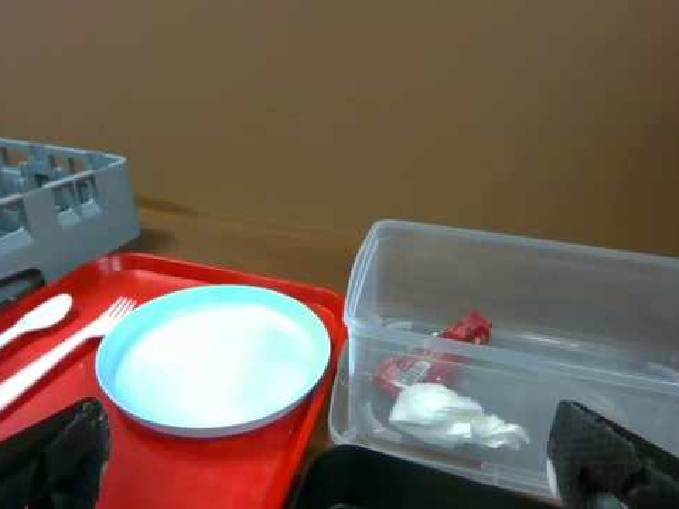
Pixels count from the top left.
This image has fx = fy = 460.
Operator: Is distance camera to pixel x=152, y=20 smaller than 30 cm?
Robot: no
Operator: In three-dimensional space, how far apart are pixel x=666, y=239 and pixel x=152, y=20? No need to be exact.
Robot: 70 cm
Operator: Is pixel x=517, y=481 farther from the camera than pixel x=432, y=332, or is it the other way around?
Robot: pixel x=432, y=332
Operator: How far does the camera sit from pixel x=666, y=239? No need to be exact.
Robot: 55 cm
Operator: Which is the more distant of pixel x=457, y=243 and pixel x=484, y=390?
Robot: pixel x=457, y=243
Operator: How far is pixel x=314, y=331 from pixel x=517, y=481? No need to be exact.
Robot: 19 cm
